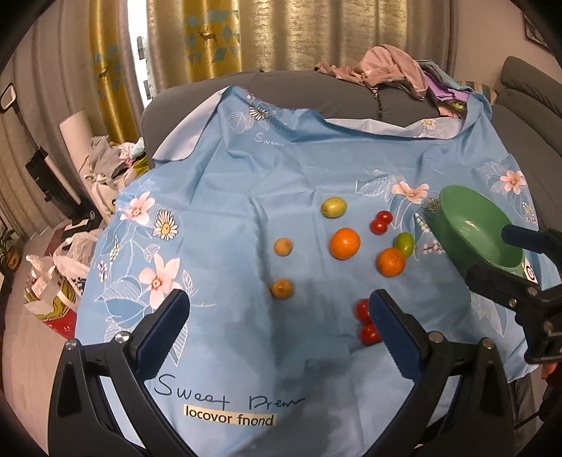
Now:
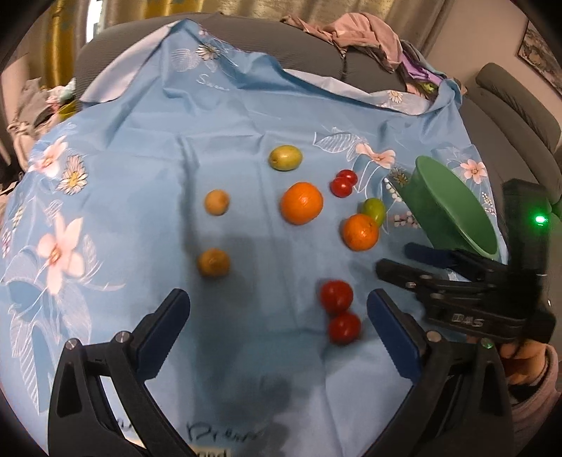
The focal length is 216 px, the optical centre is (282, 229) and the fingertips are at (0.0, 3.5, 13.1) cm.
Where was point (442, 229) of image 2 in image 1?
[461, 251]
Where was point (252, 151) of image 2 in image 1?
[307, 204]
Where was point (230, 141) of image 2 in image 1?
[289, 198]
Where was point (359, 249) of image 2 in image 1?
[390, 275]
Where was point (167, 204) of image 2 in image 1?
[247, 249]
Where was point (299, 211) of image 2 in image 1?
[341, 250]
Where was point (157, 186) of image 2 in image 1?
[238, 237]
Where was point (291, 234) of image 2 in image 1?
[338, 267]
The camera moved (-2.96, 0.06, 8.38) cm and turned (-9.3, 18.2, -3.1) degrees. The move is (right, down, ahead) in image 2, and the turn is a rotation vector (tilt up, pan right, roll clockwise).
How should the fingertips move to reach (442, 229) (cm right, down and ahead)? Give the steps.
Match in image 1: (461, 251)
Lens distortion: too large to triangulate
Estimated depth ≈ 21.8 cm
Right of the camera ≈ 20.2 cm
Down from the camera ≈ 0.0 cm
From the fingertips = (right, down, depth) - fingertips = (20.2, 0.0, 21.8) - (0.0, 3.5, 13.1) = (20.2, -3.5, 8.7) cm
If I closed now, would that point be between the fingertips? no
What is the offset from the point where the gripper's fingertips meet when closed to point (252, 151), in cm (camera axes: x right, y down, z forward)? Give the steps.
Match in image 1: (307, 204)
Lens distortion: too large to triangulate
Estimated depth ≈ 28.0 cm
Right of the camera ≈ -4.1 cm
Down from the camera ≈ -10.7 cm
From the fingertips = (right, down, depth) - fingertips = (-4.1, -10.7, 28.0) - (0.0, 3.5, 13.1) = (-4.1, -14.2, 14.9) cm
If I closed now, would that point be between the fingertips? no
